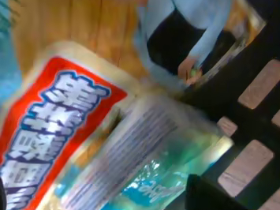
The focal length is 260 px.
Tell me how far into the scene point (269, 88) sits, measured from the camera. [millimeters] 129 mm
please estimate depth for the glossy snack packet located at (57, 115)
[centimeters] 9.7 cm
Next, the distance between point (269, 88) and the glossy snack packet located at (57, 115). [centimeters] 9.7 cm
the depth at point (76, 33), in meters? 0.078 m
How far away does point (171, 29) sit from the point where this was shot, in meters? 0.096 m
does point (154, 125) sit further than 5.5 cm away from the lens yep
